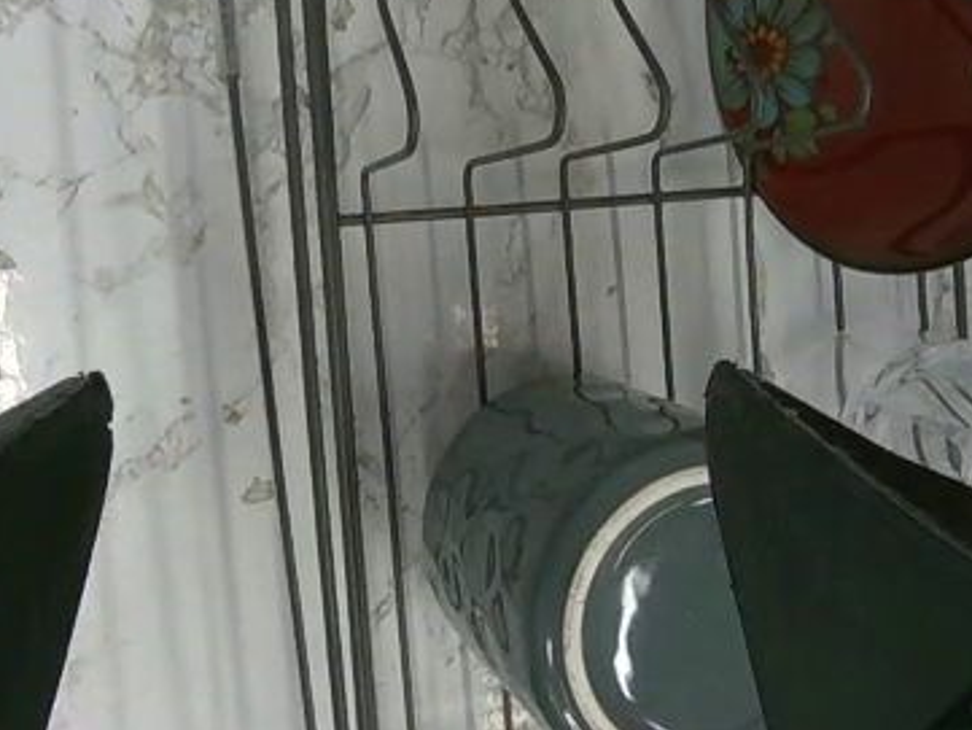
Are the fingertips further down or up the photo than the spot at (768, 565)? up
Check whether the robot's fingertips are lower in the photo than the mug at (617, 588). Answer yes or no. no
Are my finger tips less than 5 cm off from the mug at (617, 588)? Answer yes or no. no
